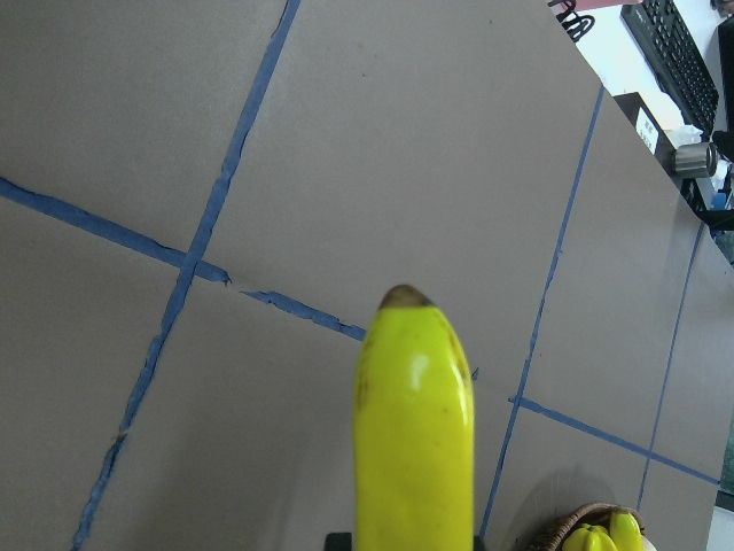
Verify: the spot at (626, 263) has smaller depth from the camera than the spot at (288, 440). No
Range to the spot at (286, 330)? 380 mm from the camera.
Guess how far the spot at (78, 401) is from the lens. 294 mm, roughly.
How much distance separates the camera from the spot at (611, 107)? Depth: 674 mm.
How far does the spot at (254, 129) lie from the point of view of this shot? Its depth is about 353 mm.
